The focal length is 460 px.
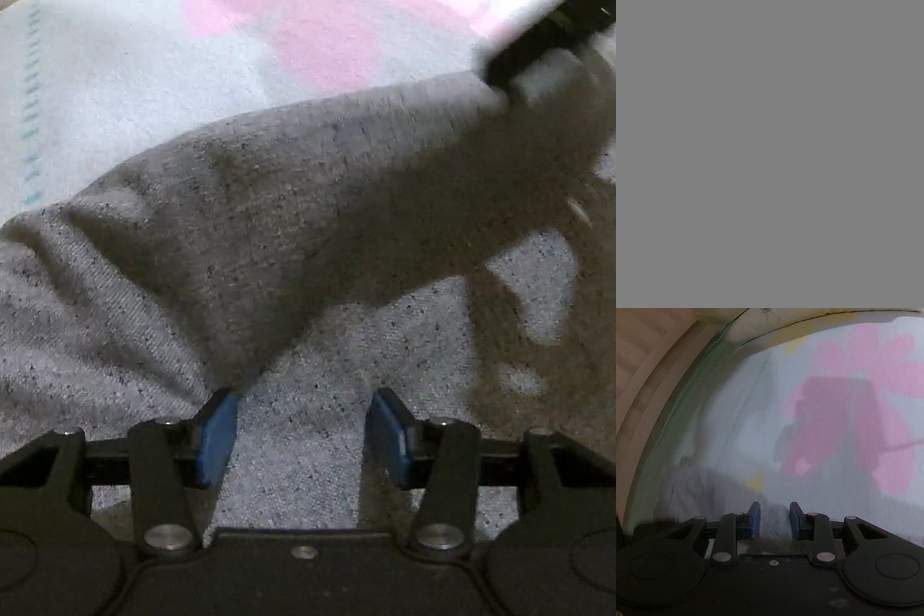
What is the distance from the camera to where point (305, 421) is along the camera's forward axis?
0.473 ft

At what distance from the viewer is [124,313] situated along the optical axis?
14.3 centimetres

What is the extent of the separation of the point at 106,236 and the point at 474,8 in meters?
0.268

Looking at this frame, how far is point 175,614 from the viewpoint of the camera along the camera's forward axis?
0.153 ft

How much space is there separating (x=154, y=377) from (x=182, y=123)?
0.415ft

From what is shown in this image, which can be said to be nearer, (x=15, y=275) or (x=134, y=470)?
(x=134, y=470)

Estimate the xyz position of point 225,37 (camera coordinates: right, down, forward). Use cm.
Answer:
(-4.8, -15.8, 23.7)

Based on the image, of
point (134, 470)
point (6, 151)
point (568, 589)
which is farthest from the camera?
point (6, 151)

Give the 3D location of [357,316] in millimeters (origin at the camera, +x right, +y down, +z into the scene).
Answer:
(16, 3, 152)

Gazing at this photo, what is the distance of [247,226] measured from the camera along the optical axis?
0.468 ft

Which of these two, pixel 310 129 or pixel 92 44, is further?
pixel 92 44

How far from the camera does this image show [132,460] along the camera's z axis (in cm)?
8.3

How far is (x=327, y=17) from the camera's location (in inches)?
9.51

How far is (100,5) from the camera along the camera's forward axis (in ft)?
0.897

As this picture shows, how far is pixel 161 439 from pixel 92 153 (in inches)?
6.59

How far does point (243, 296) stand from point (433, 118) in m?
0.090

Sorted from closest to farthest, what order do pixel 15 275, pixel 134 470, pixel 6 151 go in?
pixel 134 470, pixel 15 275, pixel 6 151

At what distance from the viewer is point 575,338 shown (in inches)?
5.95

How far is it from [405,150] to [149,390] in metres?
0.116

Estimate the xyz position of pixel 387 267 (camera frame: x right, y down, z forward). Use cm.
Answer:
(2.7, -1.4, 15.5)

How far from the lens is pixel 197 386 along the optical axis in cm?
14.7

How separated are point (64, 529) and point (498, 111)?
0.186 metres

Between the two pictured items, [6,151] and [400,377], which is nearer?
[400,377]
